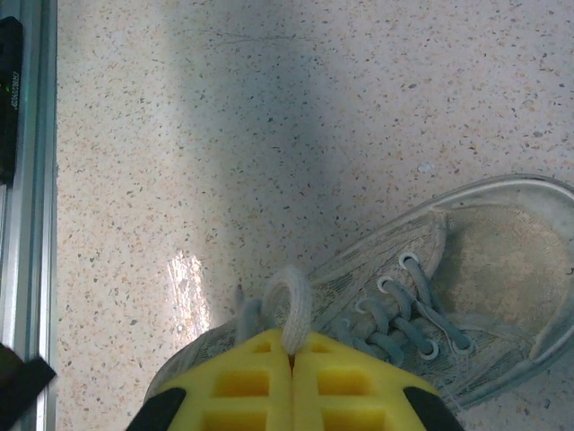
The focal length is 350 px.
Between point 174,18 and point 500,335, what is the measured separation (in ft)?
1.179

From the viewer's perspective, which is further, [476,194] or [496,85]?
[496,85]

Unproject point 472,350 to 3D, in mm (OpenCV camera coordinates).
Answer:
(80, 57, 151)

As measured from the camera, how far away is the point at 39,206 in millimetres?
297

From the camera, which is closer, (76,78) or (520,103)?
(520,103)

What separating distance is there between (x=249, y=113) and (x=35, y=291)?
0.713ft

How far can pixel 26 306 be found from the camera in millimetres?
269

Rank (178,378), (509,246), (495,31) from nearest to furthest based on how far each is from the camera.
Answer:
(178,378), (509,246), (495,31)

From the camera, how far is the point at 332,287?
169 mm

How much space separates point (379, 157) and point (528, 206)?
99 mm

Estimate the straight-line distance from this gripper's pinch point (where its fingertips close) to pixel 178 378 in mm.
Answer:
35

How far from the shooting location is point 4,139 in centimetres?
31.4

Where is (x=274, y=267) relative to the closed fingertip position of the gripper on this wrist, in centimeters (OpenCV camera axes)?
(-1.0, -0.3, 13.8)

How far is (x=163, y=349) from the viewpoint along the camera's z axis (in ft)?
0.759

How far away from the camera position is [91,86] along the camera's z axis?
1.070ft

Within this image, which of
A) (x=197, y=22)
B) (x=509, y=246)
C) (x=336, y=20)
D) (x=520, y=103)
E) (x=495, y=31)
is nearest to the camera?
(x=509, y=246)

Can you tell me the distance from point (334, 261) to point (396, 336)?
47 millimetres

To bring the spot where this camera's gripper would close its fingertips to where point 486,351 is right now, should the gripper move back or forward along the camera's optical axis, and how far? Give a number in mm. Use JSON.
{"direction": "forward", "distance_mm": 57}

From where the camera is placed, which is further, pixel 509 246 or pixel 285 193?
pixel 285 193

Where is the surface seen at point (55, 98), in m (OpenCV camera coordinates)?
(-0.223, -0.116, 0.333)

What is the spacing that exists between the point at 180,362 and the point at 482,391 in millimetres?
135

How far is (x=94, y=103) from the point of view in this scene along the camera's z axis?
318 mm

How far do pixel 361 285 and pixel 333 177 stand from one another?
97 millimetres

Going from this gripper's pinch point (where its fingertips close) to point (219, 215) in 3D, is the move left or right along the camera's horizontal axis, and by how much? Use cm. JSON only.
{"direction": "left", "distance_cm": 5.1}

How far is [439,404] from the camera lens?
0.058 metres

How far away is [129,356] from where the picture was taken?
0.235m

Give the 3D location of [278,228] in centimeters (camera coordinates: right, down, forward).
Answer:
(-0.7, 0.6, 24.0)
